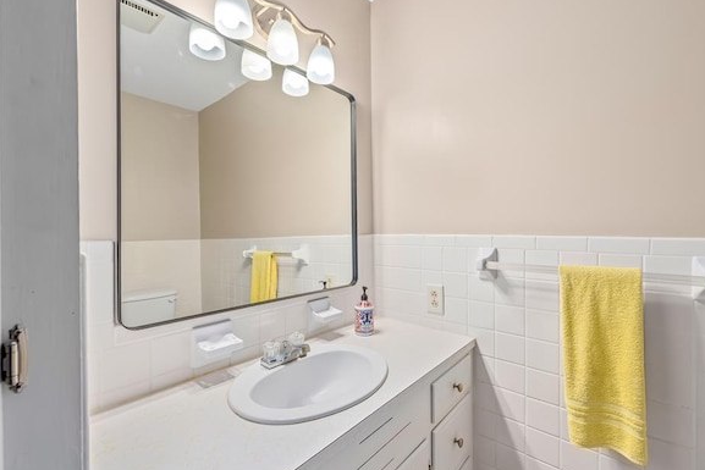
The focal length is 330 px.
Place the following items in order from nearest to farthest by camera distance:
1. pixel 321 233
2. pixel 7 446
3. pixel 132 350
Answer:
pixel 7 446
pixel 132 350
pixel 321 233

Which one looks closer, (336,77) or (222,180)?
(222,180)

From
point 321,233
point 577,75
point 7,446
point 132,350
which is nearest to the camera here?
point 7,446

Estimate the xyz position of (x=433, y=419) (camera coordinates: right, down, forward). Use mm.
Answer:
(239, 545, 961)

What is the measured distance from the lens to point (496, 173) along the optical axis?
115 cm

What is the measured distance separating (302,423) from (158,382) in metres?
0.42

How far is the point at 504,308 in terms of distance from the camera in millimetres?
1131

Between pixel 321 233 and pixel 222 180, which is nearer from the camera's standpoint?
pixel 222 180

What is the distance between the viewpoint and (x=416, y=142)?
1.37m

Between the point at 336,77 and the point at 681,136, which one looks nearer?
the point at 681,136

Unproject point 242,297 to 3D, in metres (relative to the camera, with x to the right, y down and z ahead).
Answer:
(-0.35, 0.20, 1.04)

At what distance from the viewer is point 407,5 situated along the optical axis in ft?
4.58

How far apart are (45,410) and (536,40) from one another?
1.42m

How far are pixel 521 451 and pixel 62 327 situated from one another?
1.33 m

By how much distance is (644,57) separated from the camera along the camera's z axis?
890 millimetres

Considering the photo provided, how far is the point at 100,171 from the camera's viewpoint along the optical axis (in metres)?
0.78

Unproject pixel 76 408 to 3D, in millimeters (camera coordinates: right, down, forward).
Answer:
(-285, 179, 345)

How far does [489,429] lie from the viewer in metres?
1.18

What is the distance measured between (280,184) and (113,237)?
549 millimetres

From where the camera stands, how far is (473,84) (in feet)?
3.95

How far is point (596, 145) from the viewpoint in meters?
0.96

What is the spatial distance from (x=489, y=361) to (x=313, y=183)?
0.94m

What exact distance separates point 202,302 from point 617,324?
3.79 ft
